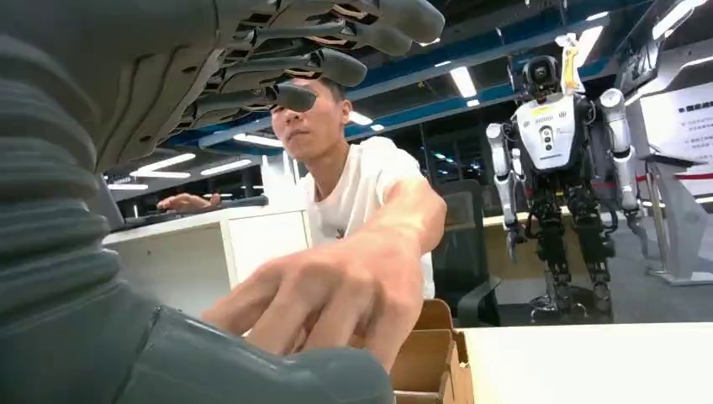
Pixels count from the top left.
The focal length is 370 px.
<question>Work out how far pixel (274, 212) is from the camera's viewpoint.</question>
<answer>0.603m</answer>
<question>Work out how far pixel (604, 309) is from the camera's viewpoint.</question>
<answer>1.885m</answer>
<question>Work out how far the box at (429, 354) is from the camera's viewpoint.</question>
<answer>0.267m</answer>
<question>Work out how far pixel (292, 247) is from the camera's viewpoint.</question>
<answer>0.631m</answer>
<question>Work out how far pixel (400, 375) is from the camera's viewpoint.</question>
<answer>0.277m</answer>
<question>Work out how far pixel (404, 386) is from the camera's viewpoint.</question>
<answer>0.277m</answer>
